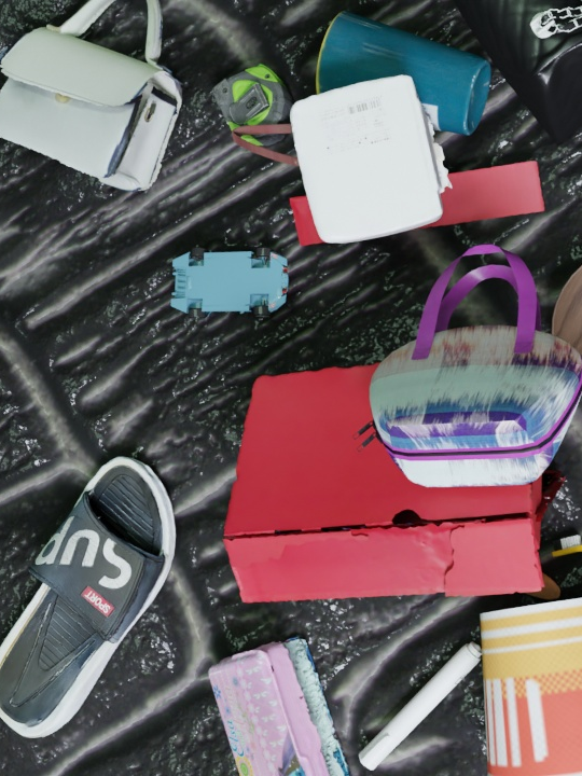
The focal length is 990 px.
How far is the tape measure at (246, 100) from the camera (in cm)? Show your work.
Edges: (226, 78), (262, 145)
True span across the view ≈ 6.4 cm
Apparent span = √((262 − 226)² + (145 − 78)²) = 76 px
Depth = focal length × true span / apparent span = 990 × 6.4 / 76 = 83.4 cm
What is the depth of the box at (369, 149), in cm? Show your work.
Edges: (349, 84), (389, 235)
True span across the view ≈ 11.8 cm
Apparent span = √((389 − 349)² + (235 − 84)²) = 156 px
Depth = focal length × true span / apparent span = 990 × 11.8 / 156 = 74.9 cm
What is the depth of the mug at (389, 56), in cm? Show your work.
Edges: (321, 48), (486, 101)
True span across the view ≈ 13.6 cm
Apparent span = √((486 − 321)² + (101 − 48)²) = 173 px
Depth = focal length × true span / apparent span = 990 × 13.6 / 173 = 77.8 cm
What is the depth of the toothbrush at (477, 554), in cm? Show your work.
Edges: (396, 531), (535, 532)
True span across the view ≈ 10.7 cm
Apparent span = √((535 − 396)² + (532 − 531)²) = 139 px
Depth = focal length × true span / apparent span = 990 × 10.7 / 139 = 76.2 cm
